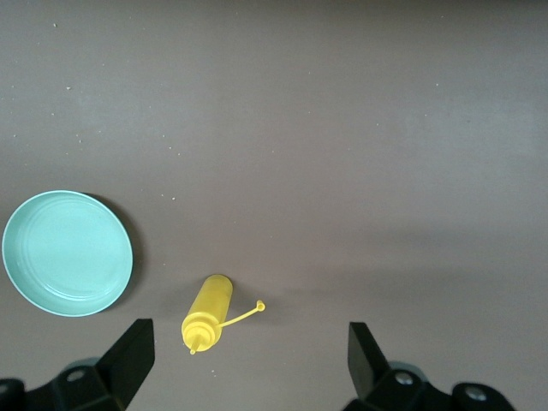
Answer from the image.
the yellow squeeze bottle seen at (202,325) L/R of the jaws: Left
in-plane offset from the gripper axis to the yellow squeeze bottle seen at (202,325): Left: 2.8 inches, down: 4.0 inches
